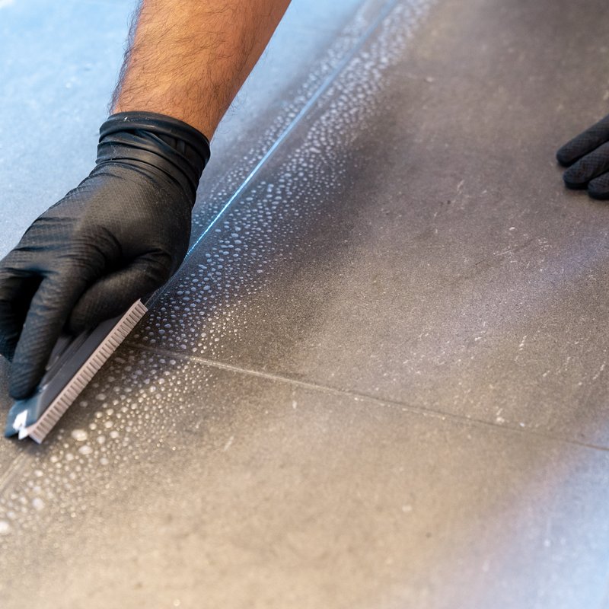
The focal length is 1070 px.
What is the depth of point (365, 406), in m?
0.716
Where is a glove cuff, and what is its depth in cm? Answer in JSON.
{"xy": [156, 145], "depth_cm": 77.2}
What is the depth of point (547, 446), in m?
0.691
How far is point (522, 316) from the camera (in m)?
0.771
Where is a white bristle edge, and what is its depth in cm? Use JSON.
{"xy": [87, 373], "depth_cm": 72.3}
